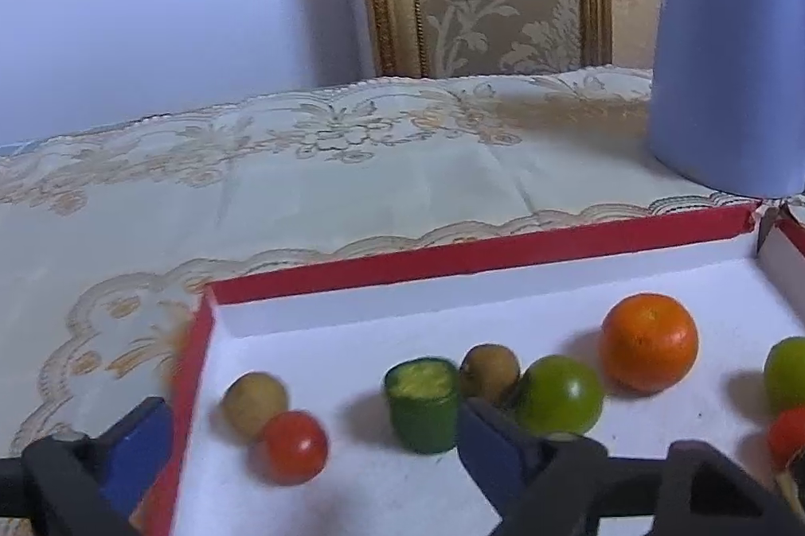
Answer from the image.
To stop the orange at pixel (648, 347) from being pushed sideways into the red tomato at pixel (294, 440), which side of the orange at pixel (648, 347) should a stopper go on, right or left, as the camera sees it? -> left
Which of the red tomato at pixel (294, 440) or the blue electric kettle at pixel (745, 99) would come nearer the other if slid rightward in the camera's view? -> the red tomato
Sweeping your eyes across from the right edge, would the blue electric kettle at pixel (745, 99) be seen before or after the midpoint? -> before
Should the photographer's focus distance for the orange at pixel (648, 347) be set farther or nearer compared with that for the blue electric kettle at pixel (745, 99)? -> nearer
